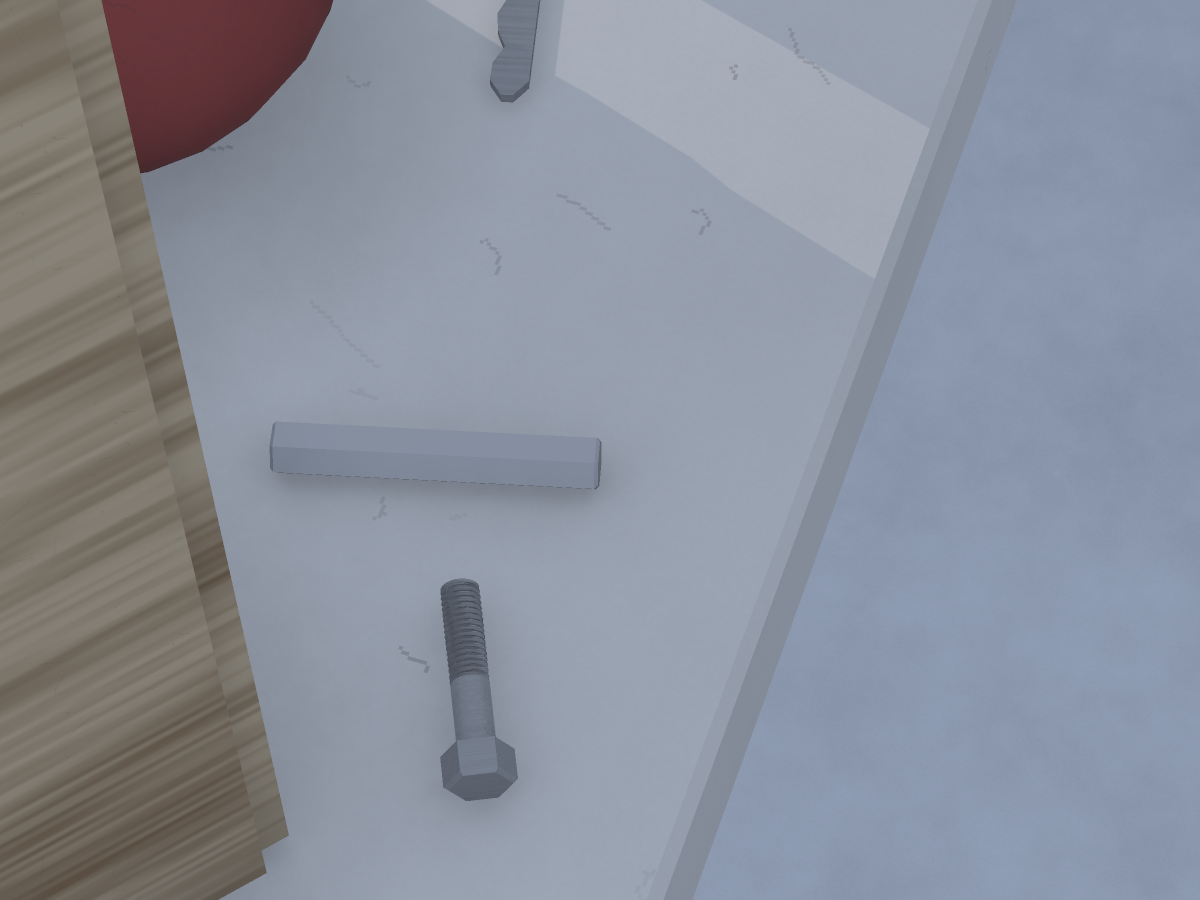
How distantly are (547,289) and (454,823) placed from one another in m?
0.09

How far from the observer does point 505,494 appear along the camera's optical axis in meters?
0.58

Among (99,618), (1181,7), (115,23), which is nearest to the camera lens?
(99,618)

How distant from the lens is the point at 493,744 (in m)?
0.54

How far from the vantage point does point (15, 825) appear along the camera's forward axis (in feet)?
1.62

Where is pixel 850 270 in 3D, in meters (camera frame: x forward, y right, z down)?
(0.596, 0.039, -0.028)

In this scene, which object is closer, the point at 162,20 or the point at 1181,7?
the point at 162,20

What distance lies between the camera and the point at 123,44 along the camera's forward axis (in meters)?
0.56

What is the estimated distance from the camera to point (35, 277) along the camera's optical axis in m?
0.41

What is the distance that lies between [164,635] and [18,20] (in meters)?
0.12

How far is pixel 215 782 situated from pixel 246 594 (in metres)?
0.06

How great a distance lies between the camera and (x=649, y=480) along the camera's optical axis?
57.7 centimetres

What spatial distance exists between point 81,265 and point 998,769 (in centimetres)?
120.4

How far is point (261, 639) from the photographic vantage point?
56.5 cm

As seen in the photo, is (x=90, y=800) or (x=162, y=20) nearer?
(x=90, y=800)

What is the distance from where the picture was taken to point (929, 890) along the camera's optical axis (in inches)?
61.19

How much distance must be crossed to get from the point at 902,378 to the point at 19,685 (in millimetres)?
1234

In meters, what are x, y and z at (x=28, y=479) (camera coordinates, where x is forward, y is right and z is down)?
(0.435, -0.065, 0.003)

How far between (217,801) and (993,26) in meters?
0.20

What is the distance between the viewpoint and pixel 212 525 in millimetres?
471

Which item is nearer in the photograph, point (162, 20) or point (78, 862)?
point (78, 862)

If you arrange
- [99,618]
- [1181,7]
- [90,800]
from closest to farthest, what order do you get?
[99,618]
[90,800]
[1181,7]

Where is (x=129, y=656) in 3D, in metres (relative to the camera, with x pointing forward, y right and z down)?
(0.477, -0.059, 0.026)
